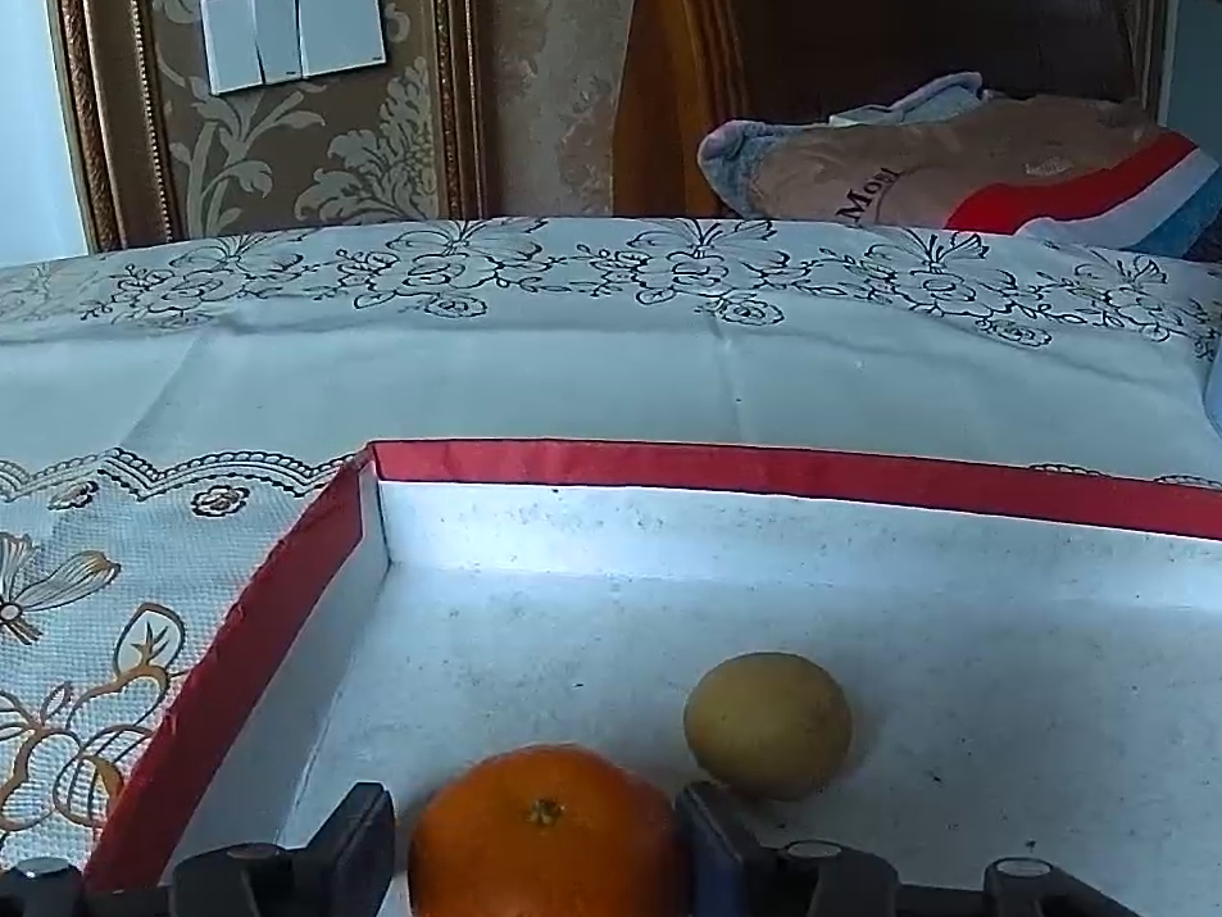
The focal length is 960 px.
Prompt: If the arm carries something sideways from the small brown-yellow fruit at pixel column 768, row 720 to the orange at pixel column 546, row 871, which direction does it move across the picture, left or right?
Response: left

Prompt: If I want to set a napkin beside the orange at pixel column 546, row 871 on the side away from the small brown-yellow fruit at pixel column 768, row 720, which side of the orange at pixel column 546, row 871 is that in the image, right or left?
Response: left

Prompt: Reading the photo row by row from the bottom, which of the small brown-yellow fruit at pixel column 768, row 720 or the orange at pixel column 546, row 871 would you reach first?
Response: the orange

